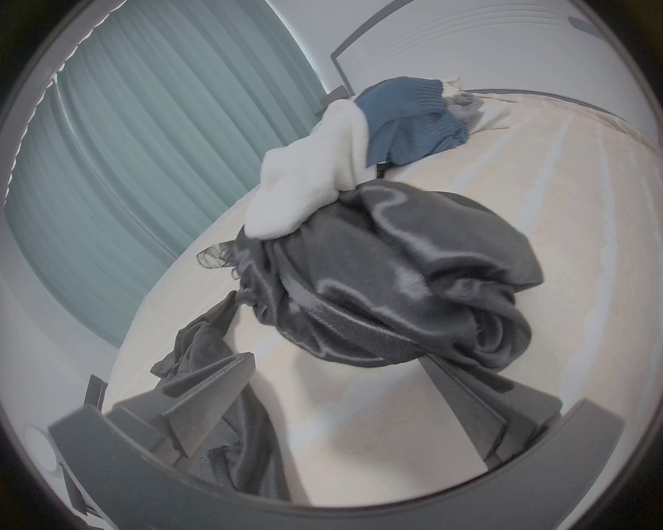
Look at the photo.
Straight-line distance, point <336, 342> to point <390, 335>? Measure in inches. Approximately 1.5 inches.
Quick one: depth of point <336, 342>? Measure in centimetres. 9.5 centimetres.
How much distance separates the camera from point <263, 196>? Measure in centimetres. Looks like 15.4 centimetres.
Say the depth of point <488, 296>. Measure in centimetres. I'd say 5.6 centimetres.
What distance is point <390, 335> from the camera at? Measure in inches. 2.7 inches from the camera.
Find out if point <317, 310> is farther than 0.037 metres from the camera yes
